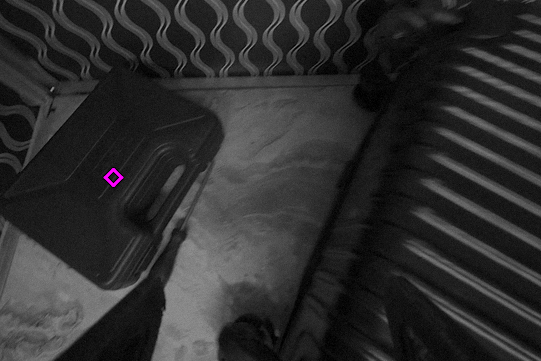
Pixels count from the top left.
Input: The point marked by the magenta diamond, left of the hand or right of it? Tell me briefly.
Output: Left, as far as I can tell.
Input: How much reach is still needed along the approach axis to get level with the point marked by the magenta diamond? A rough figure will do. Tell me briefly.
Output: Approximately 21 cm.
